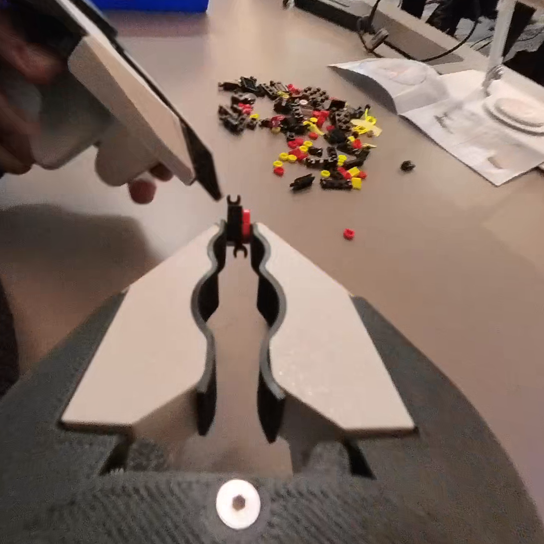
* **sensor-to-spot at pixel (294, 153) distance:** 0.330 m
* **spatial distance the spot at pixel (67, 131) to the spot at pixel (294, 153):** 0.220 m
* **the spot at pixel (67, 131) observed depth:** 0.144 m
* **the spot at pixel (85, 221) z-depth:** 0.236 m
* **the spot at pixel (494, 113) distance from lens:** 0.465 m
* **distance from the spot at pixel (85, 221) to the spot at pixel (166, 8):** 0.416 m
